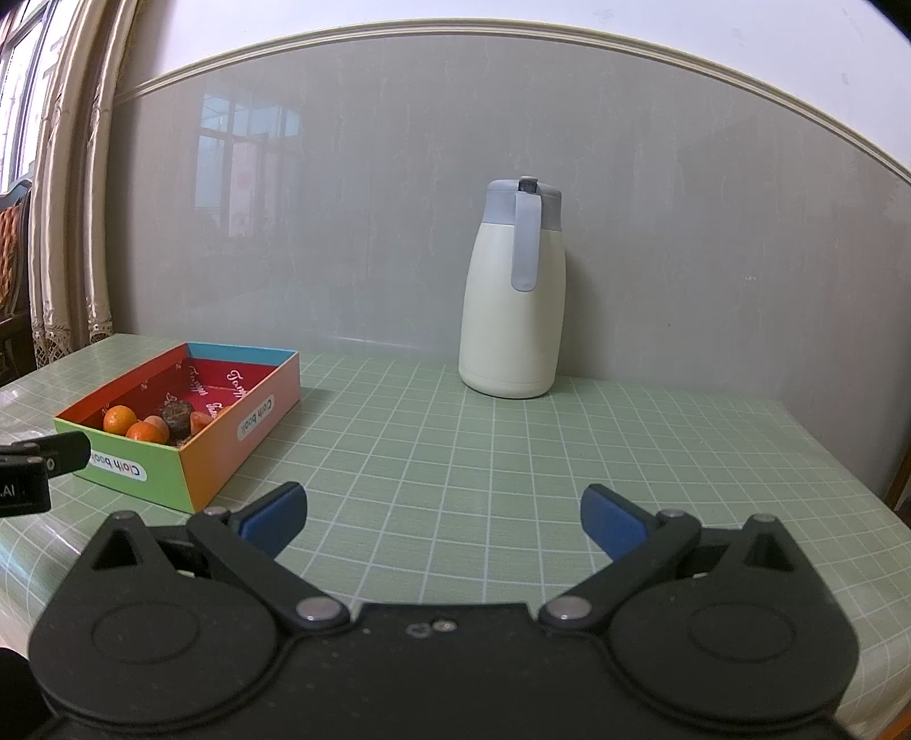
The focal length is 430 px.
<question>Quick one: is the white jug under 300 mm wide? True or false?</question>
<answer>True.</answer>
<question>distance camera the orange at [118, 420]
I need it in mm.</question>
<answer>318 mm.</answer>
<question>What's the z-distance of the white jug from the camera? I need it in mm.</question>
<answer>430 mm.</answer>
